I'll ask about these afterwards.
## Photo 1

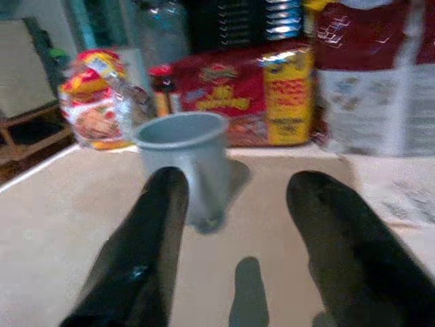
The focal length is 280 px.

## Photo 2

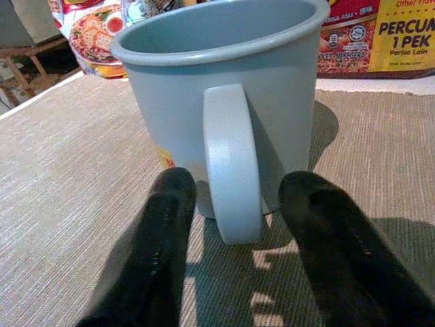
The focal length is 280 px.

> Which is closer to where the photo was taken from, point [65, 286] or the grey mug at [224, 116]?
grey mug at [224, 116]
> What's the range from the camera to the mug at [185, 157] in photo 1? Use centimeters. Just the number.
21.5
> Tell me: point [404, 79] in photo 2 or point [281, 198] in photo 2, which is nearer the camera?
point [281, 198] in photo 2
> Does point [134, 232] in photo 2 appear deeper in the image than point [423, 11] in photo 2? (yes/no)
no
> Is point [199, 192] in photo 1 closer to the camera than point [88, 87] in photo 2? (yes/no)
yes
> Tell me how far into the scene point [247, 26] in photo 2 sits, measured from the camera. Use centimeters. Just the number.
14.3
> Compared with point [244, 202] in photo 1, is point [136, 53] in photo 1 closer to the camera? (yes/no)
no
